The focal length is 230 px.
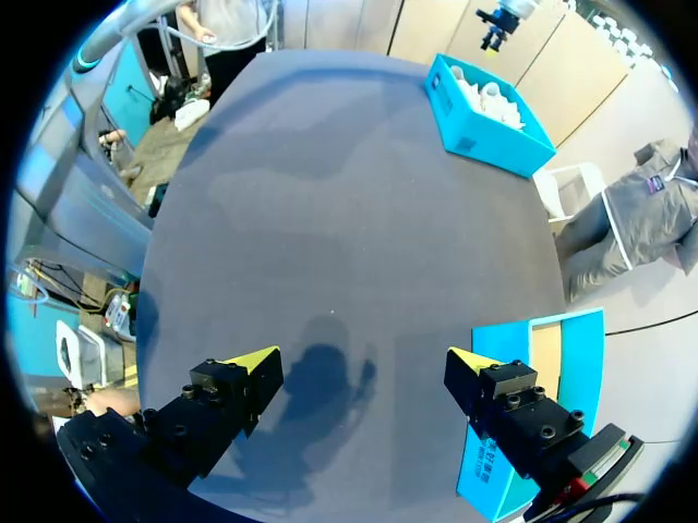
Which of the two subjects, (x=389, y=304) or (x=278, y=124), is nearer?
(x=389, y=304)

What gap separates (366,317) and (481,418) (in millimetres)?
284

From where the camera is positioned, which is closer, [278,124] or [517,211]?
[278,124]

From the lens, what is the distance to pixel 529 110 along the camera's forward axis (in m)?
0.442

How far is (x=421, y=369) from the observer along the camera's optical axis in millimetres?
339

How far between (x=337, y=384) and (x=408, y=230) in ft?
0.933

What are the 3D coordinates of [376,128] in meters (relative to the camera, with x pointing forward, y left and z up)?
(0.469, -0.029, 0.330)

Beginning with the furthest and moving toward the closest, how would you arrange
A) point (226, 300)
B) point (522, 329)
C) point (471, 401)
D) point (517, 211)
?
point (517, 211) > point (226, 300) > point (522, 329) > point (471, 401)

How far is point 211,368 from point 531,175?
0.769 m

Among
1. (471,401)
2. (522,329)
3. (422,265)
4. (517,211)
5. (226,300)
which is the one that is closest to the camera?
(471,401)

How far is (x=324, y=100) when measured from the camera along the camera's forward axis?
0.479 meters

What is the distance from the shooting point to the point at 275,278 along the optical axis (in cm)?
34.5

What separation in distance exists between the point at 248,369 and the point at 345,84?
72.7 cm

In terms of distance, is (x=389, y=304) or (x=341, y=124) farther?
(x=341, y=124)

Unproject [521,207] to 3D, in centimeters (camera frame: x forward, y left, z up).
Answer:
(47.8, -40.7, 15.7)

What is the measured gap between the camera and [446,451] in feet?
0.983

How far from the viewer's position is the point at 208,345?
29.6 centimetres

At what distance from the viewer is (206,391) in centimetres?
6.2

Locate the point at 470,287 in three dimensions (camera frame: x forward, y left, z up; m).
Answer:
(0.392, -0.196, -0.035)

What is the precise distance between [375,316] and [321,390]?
14.5 cm

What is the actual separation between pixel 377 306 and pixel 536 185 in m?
0.616

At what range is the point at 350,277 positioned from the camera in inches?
14.31

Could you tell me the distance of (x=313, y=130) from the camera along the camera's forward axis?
441mm
